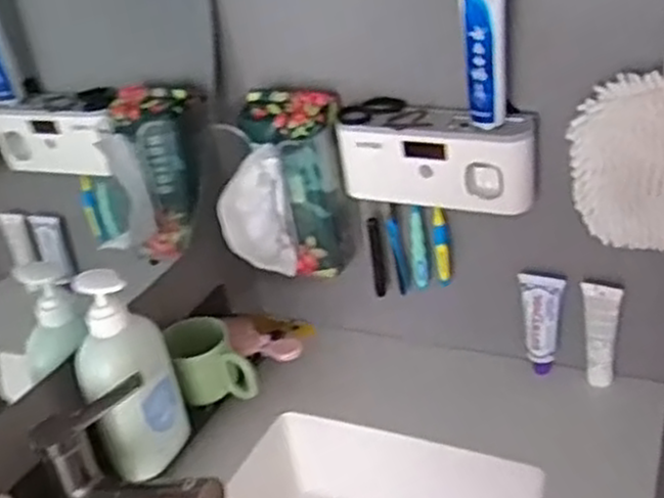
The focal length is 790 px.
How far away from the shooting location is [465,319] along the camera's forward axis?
1.004 meters

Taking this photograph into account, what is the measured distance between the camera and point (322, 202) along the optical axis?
0.938 m

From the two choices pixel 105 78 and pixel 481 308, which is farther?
pixel 105 78

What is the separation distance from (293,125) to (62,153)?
0.381 meters

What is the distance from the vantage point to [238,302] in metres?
1.076

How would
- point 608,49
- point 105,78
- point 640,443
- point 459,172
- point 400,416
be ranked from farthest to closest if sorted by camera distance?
point 105,78 → point 400,416 → point 640,443 → point 459,172 → point 608,49

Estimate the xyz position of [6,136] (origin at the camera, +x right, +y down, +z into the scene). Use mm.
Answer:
(-451, -158, 1122)

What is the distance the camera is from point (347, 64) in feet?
3.363

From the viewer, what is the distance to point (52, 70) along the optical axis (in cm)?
124.8

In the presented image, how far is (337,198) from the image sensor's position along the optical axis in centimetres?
92.8

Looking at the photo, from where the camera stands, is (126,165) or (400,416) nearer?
(126,165)

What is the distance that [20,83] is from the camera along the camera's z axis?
111.5 centimetres

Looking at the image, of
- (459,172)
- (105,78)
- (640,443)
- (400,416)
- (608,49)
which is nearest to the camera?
(608,49)

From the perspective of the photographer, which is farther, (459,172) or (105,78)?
(105,78)

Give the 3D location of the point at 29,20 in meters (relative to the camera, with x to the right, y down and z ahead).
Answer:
(-0.466, -0.353, 1.236)

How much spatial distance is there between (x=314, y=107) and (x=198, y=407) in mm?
360

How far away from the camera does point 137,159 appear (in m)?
0.963

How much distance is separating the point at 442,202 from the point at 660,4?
302 millimetres

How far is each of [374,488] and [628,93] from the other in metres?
0.538

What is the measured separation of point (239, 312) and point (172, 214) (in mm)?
163

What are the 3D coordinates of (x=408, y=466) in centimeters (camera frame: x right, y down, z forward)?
(9.0, 25.1, 92.2)

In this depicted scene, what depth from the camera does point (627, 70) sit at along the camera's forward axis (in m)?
0.737

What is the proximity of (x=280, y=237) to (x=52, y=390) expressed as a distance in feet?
0.996
